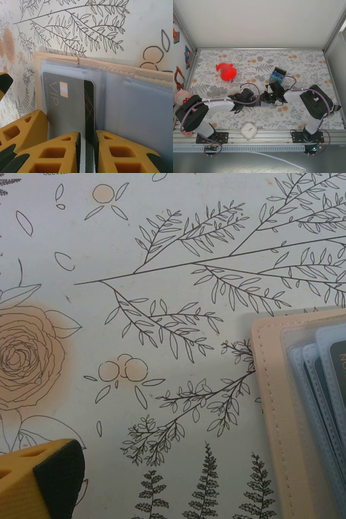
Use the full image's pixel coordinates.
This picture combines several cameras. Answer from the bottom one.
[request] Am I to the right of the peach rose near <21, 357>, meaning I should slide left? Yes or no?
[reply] Yes
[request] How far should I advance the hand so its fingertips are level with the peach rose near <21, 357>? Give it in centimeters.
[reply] Approximately 2.8 centimeters
